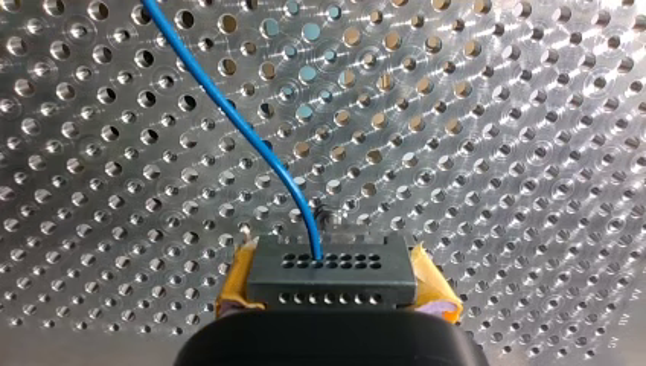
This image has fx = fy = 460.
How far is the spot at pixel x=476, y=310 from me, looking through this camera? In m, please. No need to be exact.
~0.30 m.
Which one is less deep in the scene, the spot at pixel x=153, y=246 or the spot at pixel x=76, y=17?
The spot at pixel x=76, y=17.
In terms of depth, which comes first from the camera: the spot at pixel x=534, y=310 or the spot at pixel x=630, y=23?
The spot at pixel x=630, y=23.
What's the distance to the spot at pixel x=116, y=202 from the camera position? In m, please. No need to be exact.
~0.27 m.
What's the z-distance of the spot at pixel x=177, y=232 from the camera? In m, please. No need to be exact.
~0.27 m.
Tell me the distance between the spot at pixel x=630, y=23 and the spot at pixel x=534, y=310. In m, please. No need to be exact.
~0.18 m.
